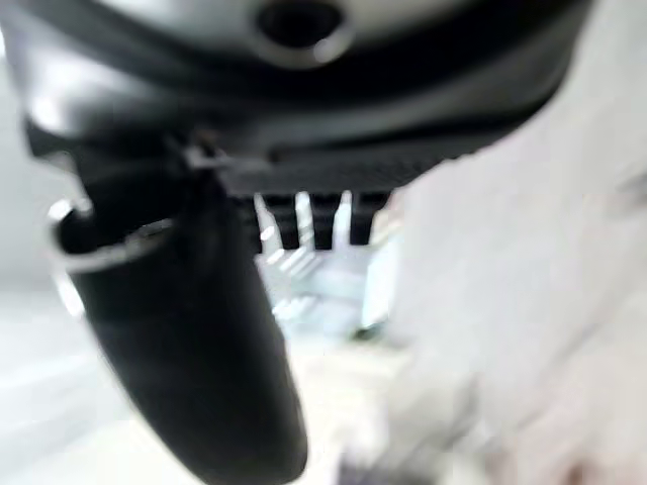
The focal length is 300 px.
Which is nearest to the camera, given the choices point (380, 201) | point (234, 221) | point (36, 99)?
point (36, 99)

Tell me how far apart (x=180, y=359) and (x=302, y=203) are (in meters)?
0.10

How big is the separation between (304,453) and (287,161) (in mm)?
92

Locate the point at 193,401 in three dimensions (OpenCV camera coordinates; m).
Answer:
(-0.029, 0.033, 0.068)

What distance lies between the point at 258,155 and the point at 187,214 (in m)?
0.02

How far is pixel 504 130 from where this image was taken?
6.6 cm

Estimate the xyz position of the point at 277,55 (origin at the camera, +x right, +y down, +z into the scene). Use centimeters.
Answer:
(-0.7, -3.2, 4.9)

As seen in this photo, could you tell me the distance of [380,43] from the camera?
1.98 inches

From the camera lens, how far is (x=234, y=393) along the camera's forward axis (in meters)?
0.07

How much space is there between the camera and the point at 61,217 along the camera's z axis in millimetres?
62

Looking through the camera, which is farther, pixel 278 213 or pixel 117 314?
pixel 278 213

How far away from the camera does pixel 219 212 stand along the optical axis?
0.07 metres

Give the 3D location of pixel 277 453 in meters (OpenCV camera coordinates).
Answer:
(-0.013, 0.056, 0.085)

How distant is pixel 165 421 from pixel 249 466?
0.03 m

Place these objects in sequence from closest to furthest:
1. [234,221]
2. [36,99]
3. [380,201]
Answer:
1. [36,99]
2. [234,221]
3. [380,201]

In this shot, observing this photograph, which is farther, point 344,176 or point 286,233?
point 286,233

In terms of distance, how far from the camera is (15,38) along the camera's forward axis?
4.7 centimetres

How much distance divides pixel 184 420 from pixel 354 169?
0.07m

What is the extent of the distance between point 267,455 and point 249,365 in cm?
3.0

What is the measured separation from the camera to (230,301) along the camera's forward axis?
0.07 m

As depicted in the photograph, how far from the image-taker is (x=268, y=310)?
0.266ft

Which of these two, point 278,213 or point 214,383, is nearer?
point 214,383

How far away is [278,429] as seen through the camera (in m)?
0.08
